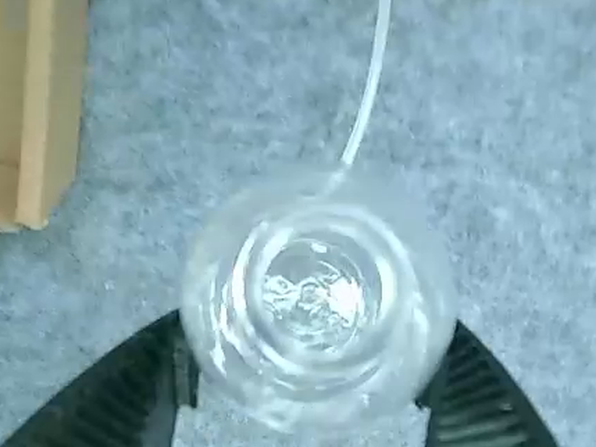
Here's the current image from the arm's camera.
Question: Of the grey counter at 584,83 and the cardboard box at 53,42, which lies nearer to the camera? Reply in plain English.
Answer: It's the cardboard box.

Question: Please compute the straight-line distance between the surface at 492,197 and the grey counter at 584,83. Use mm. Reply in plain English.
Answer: I get 42 mm.

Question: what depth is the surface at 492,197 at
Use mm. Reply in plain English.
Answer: 201 mm from the camera.

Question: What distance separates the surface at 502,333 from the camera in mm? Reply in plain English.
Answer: Its depth is about 219 mm.

